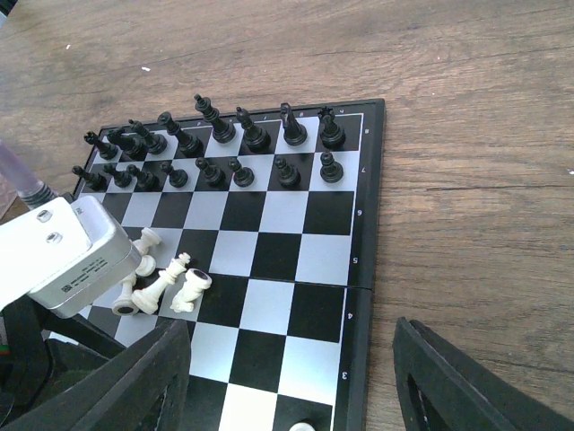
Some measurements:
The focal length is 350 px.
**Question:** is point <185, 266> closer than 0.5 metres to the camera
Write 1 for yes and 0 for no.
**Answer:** 1

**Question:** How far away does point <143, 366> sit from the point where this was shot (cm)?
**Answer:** Point <143, 366> sits about 7.0 centimetres away.

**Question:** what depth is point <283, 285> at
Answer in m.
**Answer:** Point <283, 285> sits about 0.221 metres away.

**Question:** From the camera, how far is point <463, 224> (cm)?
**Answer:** It's roughly 21.7 centimetres from the lens.

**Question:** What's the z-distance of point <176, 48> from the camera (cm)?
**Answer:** Approximately 40.0 centimetres.

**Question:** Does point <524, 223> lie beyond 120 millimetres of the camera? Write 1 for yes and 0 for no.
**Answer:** 1

